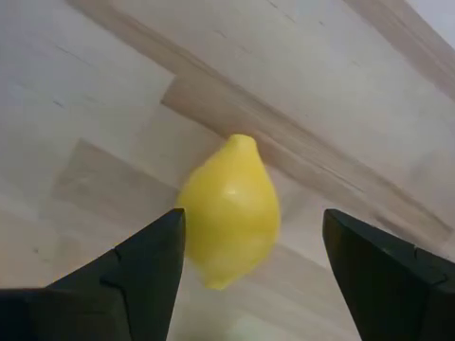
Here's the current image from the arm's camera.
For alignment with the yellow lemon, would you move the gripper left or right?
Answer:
left
